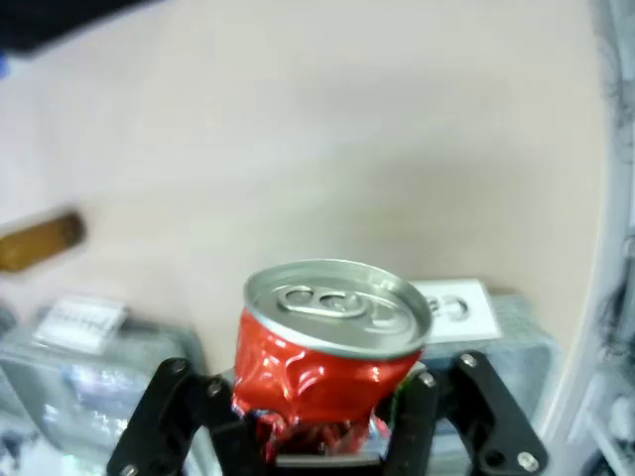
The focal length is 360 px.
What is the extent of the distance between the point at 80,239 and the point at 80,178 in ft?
0.242

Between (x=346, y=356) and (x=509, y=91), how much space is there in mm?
295

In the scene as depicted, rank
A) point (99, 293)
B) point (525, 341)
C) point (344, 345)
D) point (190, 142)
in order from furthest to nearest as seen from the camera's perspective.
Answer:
point (99, 293) > point (190, 142) > point (525, 341) > point (344, 345)

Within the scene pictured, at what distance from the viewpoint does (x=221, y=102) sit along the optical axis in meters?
0.306

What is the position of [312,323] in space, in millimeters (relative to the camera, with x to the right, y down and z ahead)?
(-2, 22, 100)

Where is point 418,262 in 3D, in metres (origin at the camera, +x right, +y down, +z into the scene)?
(0.093, 0.016, 0.327)

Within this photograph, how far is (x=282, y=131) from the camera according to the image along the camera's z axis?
30.7 centimetres

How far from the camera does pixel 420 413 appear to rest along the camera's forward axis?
8.4 centimetres

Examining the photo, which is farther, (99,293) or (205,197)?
(99,293)

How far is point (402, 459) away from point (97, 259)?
413 millimetres

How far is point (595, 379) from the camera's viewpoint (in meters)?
0.337

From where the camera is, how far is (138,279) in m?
0.371

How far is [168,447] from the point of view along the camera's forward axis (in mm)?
76

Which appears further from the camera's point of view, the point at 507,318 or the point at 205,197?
the point at 205,197

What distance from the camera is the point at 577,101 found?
260 millimetres

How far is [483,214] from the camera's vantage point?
1.004 feet

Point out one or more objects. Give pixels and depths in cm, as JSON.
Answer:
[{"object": "red can", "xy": [325, 346], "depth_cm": 9.1}]

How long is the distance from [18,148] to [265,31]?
364 millimetres
